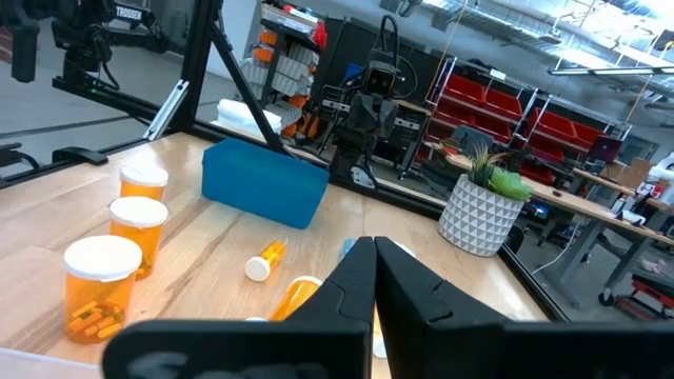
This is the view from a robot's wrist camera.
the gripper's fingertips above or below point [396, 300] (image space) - Above
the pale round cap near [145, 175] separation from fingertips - 33.2 centimetres
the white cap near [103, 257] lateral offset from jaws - 17.1 centimetres to the left
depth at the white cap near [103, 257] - 23.2 centimetres
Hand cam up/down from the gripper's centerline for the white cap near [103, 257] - Down
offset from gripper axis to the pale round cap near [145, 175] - 21.5 centimetres to the left, 5.4 centimetres down
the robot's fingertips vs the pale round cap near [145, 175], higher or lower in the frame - Lower
